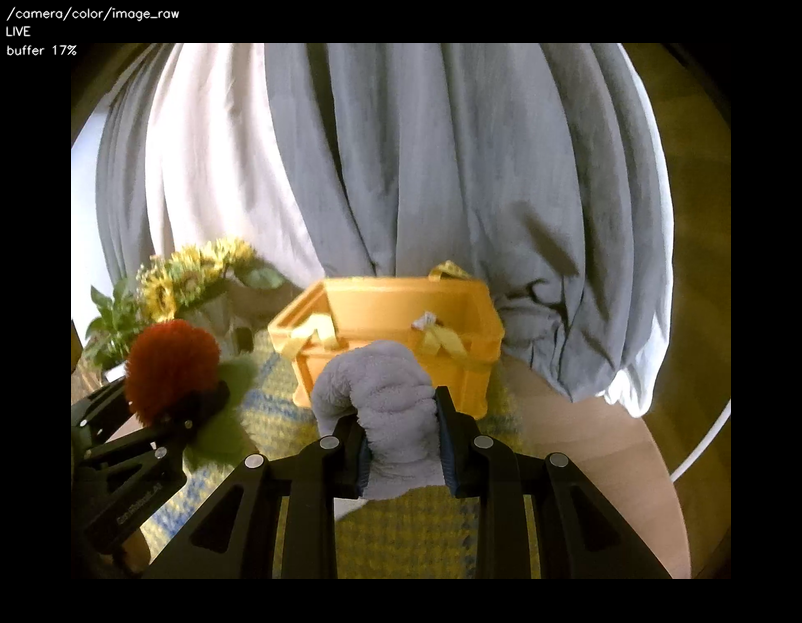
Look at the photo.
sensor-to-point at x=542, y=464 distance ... 6.8 centimeters
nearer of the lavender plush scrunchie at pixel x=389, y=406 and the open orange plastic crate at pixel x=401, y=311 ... the lavender plush scrunchie
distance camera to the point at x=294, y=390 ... 38.8 centimeters
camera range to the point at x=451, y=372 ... 30.3 centimeters
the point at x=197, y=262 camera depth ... 31.9 centimeters
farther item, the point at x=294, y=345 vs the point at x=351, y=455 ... the point at x=294, y=345
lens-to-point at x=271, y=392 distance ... 38.1 centimeters
